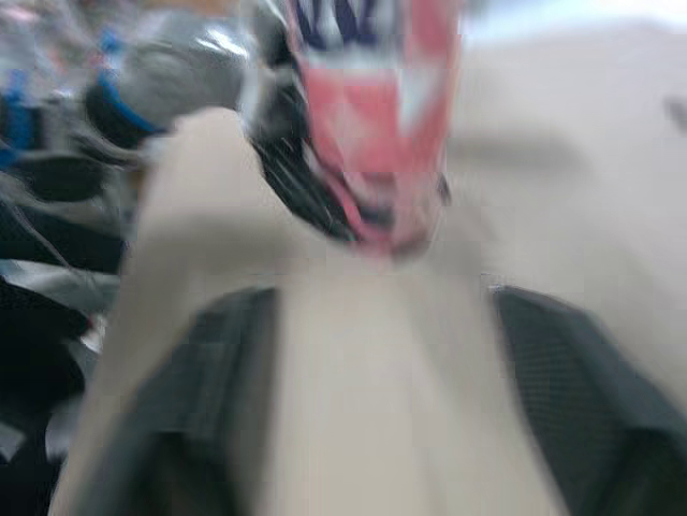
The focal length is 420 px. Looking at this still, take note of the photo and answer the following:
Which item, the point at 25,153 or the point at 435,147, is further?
the point at 25,153

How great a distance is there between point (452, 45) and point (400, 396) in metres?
0.185

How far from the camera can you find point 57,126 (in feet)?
1.100

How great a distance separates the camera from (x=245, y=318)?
7.7 cm

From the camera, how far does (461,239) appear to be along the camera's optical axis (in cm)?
34.7

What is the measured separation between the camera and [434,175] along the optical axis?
0.188m

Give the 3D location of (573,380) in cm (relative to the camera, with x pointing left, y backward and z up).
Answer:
(-3.8, -7.0, -2.0)

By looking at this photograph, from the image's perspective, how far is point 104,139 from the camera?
33.6 cm

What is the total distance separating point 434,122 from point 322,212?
66mm

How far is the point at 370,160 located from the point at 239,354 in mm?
120

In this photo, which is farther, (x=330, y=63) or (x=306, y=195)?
(x=306, y=195)

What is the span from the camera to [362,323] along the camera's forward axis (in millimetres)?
294

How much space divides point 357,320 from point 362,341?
0.018m

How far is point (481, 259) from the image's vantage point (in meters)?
0.326

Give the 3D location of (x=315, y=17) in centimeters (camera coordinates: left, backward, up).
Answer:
(1.0, -14.3, 8.3)

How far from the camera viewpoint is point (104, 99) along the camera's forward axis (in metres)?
0.316

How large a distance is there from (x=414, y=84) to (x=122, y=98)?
0.251m

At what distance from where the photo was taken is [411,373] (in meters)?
0.259

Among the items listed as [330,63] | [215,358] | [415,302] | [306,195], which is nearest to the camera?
[215,358]

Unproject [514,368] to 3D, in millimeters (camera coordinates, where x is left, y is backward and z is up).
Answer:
(-37, -92, -24)

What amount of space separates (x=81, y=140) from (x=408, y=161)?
0.296 meters

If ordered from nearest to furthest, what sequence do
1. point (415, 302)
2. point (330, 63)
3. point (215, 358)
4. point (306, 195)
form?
1. point (215, 358)
2. point (330, 63)
3. point (306, 195)
4. point (415, 302)

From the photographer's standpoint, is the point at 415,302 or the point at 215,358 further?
the point at 415,302
